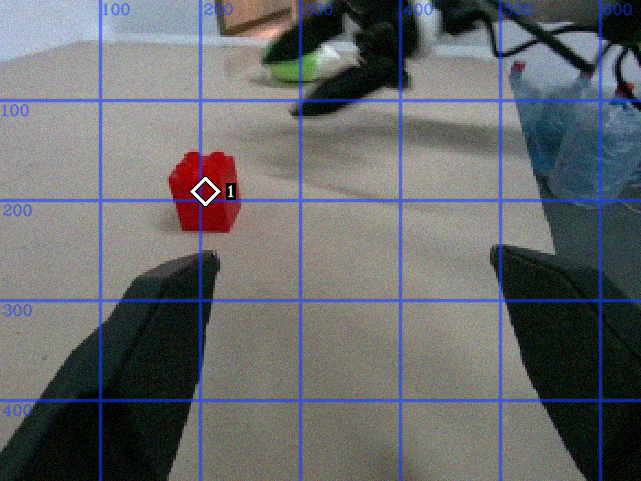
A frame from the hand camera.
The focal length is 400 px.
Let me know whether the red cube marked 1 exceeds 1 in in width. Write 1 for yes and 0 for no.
1
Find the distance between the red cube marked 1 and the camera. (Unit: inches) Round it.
roughly 9 in
